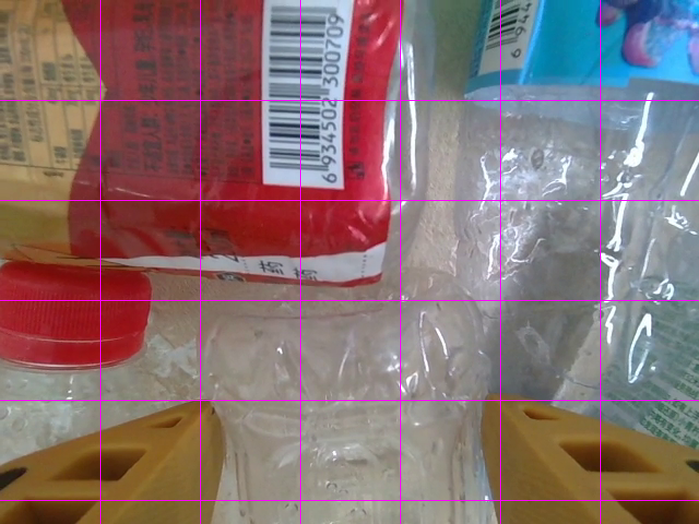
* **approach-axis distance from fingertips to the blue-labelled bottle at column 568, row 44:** 0.3 inches
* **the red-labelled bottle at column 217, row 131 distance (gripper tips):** 2.6 inches
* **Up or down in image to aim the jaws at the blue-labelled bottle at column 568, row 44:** up
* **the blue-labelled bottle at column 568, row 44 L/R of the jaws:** right
